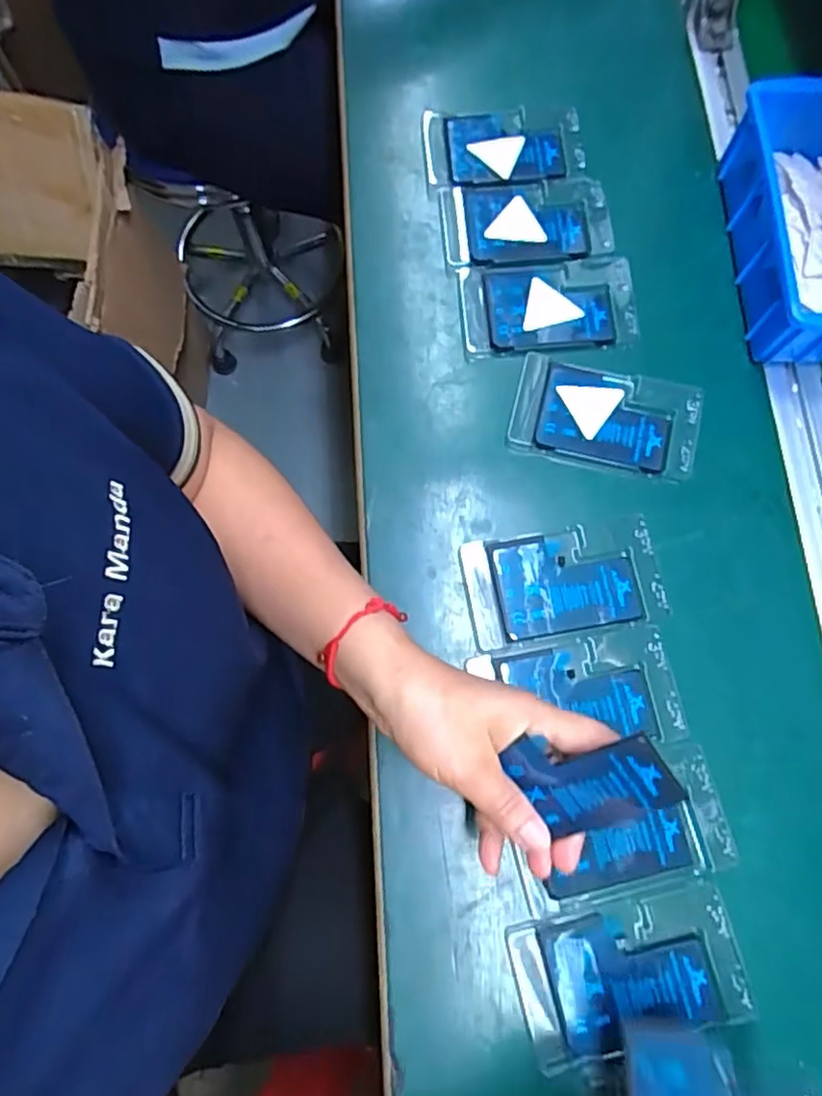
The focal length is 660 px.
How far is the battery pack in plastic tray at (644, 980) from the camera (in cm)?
38.0
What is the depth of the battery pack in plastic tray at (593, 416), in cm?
46.4
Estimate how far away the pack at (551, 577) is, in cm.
43.7
